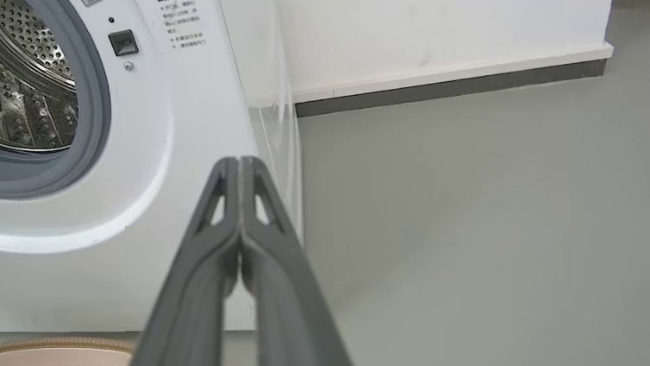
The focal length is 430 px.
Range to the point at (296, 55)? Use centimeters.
97.3 cm

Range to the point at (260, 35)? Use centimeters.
52.7 cm

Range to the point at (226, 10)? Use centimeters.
33.3 cm

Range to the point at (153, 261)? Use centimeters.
52.1 cm

